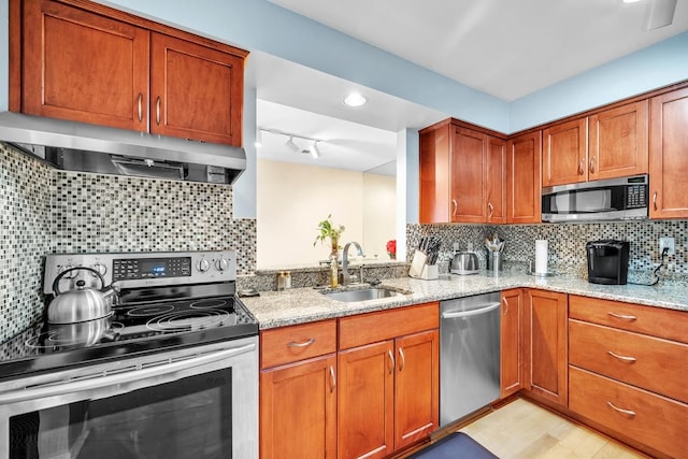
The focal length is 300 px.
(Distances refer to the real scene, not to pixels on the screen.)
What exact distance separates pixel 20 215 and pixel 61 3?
2.74 ft

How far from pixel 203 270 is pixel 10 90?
1.02 meters

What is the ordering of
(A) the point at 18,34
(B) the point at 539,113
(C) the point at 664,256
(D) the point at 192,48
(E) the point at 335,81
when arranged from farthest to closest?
1. (B) the point at 539,113
2. (C) the point at 664,256
3. (E) the point at 335,81
4. (D) the point at 192,48
5. (A) the point at 18,34

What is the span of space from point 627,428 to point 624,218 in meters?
1.29

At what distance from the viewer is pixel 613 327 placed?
72.1 inches

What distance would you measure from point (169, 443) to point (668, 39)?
11.0 ft

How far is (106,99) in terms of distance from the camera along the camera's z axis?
1245mm

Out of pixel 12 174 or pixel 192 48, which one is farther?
pixel 192 48

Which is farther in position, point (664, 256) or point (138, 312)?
point (664, 256)

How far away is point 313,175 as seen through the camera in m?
5.47

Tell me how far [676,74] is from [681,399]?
186cm

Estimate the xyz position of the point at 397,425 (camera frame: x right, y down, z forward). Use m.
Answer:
(0.30, 1.09, 1.69)

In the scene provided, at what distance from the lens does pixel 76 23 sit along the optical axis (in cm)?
120

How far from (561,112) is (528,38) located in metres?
0.83

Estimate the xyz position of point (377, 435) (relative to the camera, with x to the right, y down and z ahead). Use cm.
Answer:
(18, 111, 162)

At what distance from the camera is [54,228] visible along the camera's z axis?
1419 millimetres

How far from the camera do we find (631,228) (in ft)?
7.57

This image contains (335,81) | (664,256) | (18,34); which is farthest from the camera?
(664,256)

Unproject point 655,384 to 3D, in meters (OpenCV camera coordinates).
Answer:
(1.72, 0.86, 1.67)

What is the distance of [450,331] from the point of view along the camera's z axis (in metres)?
1.90

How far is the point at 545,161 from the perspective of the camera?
253 cm

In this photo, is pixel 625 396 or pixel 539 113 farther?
pixel 539 113

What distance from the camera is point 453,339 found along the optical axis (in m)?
1.90
